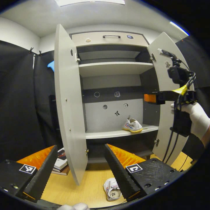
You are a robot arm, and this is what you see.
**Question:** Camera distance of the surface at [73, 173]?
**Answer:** Depth: 220 millimeters.

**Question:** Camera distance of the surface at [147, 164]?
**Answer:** Depth: 73 millimeters.

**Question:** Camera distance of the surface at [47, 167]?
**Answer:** Depth: 68 millimeters.

